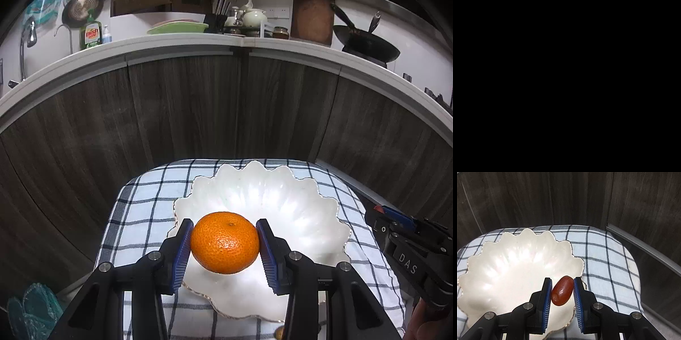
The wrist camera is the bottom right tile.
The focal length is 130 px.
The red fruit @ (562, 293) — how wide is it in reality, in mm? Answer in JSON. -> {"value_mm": 17}
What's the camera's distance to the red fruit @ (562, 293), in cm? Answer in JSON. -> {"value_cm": 10.7}
